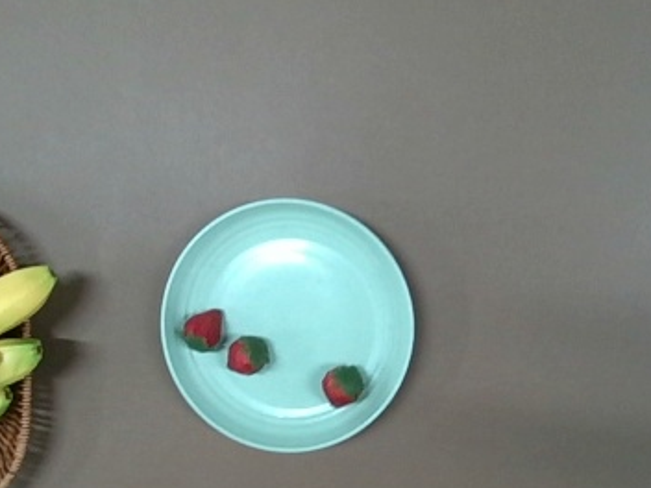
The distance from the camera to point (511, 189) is 562 mm.
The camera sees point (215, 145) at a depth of 586 mm.
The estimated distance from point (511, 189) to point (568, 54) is 108 mm.
